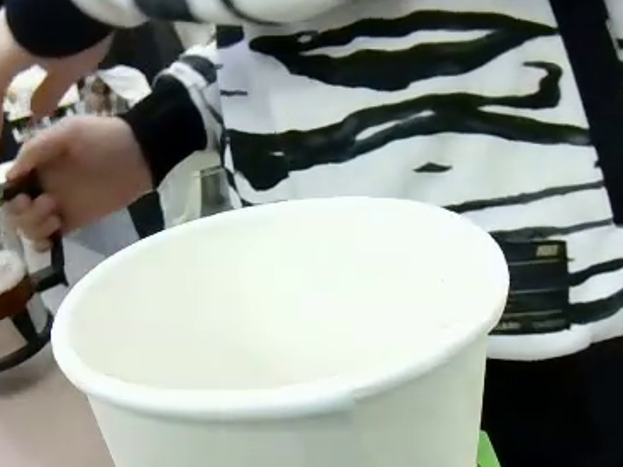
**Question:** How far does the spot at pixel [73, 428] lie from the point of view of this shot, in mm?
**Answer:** 390 millimetres.

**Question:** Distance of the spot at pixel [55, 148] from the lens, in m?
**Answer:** 0.423 metres.

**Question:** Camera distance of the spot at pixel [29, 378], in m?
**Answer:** 0.466 metres.

